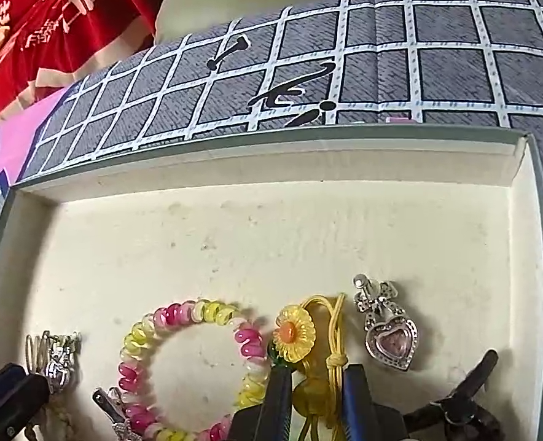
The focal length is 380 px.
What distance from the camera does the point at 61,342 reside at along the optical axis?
0.174 metres

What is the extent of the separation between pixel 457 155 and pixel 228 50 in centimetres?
16.5

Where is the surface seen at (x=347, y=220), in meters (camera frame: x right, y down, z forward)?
(0.029, 0.000, 0.145)

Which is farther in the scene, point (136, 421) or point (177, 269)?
point (177, 269)

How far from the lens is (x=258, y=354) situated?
0.129m

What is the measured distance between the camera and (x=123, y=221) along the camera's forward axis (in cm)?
19.5

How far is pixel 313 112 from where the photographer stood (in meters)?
0.174

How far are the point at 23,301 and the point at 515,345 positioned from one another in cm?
27.4

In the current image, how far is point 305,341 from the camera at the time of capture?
0.117 m

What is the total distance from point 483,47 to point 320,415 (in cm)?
18.5

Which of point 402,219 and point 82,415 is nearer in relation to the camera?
point 402,219

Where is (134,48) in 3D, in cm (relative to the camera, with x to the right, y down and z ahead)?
(-28.3, -35.7, 68.2)

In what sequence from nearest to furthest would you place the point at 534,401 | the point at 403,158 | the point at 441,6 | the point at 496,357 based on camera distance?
the point at 534,401, the point at 496,357, the point at 403,158, the point at 441,6

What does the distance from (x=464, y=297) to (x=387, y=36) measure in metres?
0.142

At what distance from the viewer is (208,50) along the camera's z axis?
234mm

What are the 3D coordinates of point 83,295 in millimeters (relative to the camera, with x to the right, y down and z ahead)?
(-105, 37, 188)

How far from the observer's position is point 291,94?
0.185 m

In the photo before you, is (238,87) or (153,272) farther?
(238,87)

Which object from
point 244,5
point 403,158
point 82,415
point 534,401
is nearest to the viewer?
point 534,401

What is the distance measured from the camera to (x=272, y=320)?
0.140 meters

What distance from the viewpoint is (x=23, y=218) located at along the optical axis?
0.222 m

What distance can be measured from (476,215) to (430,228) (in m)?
0.019

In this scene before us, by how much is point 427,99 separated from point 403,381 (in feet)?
0.398
